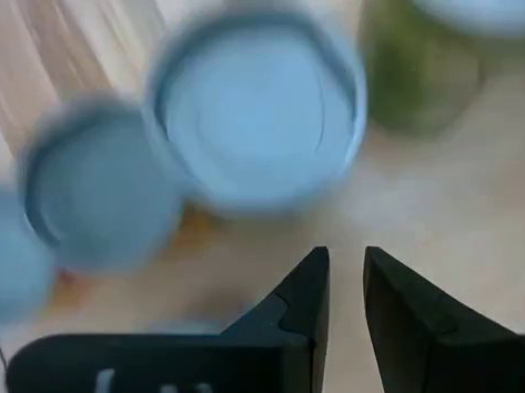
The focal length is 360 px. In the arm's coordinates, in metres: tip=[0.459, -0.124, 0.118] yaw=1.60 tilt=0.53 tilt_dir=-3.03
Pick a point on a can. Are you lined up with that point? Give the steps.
Can: at (255, 107)
Where the gripper would land: (341, 263)
Error right in the image ≈ -0.029 m
Error up in the image ≈ 0.050 m
Image right, in the arm's axes = (cos(yaw), sin(yaw)) = (cos(1.60), sin(1.60)) = (-0.029, 1.000)
Image up, in the arm's axes = (-sin(yaw), cos(yaw)) = (-1.000, -0.029)
Move = error right · image right + error up · image up = -0.029 · (-0.029, 1.000) + 0.050 · (-1.000, -0.029) = (-0.049, -0.030) m
Target = tip + move = (0.459, -0.124) + (-0.049, -0.030) = (0.410, -0.154) m
Length of the move = √((-0.049)² + (-0.030)²) = 0.057 m
Lined up (within 0.02 m)? 0.057 ≥ 0.02, so no
